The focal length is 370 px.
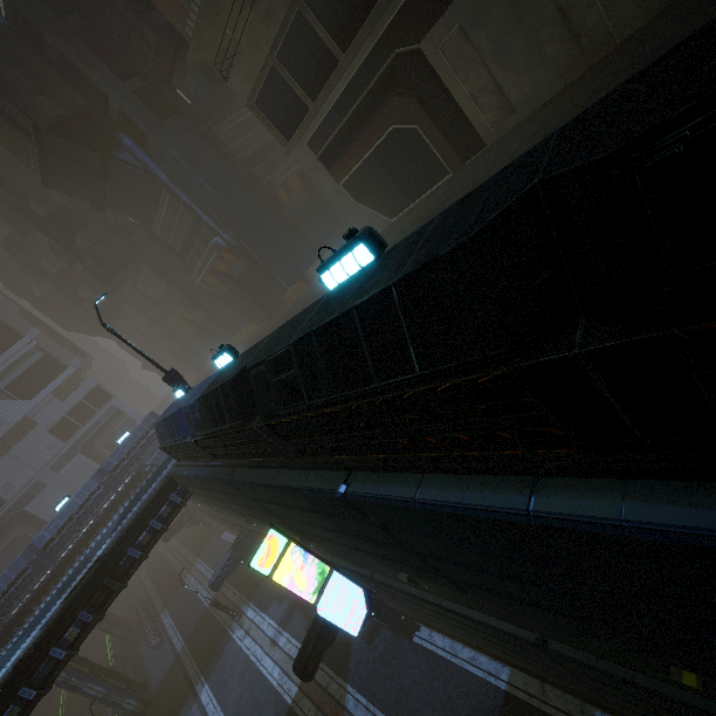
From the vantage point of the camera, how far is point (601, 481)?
3122 mm

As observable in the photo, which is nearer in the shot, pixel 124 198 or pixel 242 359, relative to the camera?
pixel 242 359

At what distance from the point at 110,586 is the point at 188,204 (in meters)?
22.5

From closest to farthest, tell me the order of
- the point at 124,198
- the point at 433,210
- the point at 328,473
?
the point at 328,473 < the point at 433,210 < the point at 124,198

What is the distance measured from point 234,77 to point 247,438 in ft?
60.2

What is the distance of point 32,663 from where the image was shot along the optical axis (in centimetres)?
1404

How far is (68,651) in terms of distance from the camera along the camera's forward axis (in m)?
14.9

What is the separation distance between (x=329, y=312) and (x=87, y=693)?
119ft

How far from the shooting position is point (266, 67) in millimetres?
16964

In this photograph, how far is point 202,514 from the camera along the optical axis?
33.9 metres

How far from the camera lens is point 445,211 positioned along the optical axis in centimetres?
405

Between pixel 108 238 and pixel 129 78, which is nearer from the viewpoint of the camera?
pixel 129 78

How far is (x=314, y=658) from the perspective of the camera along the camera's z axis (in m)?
13.6

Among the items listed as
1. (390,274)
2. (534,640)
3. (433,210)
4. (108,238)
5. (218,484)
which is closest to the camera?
(390,274)

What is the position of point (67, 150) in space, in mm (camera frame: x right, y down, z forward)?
(-18093, -12898, 23427)

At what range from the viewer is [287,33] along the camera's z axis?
15.8 m

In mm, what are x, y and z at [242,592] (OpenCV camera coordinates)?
(-9058, 18421, 29046)

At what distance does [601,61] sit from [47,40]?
94.5 ft

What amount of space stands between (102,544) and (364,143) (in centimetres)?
2196

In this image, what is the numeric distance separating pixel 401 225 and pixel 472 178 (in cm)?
435

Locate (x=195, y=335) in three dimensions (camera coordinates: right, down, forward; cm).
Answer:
(-1835, -255, 4232)

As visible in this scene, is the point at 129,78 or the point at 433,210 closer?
the point at 433,210

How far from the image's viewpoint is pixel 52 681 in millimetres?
14600
